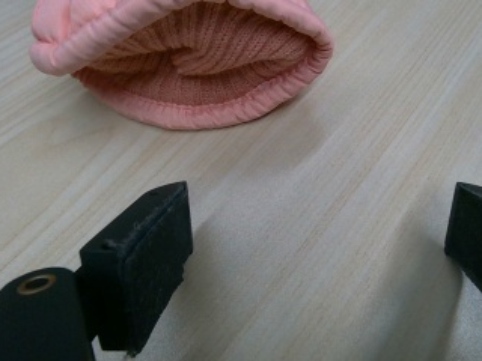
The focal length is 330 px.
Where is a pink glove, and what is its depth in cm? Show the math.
Position in the image: (192, 63)
Opposite edges: (33, 64), (326, 64)
Apparent size = 326 − 33 = 293 px
Actual size ≈ 9.1 cm
Distance = focal length × actual size ÷ apparent size = 330 × 9.1 ÷ 293 = 10.2 cm
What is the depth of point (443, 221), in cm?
10.8
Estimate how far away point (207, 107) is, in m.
0.120
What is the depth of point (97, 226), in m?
0.106
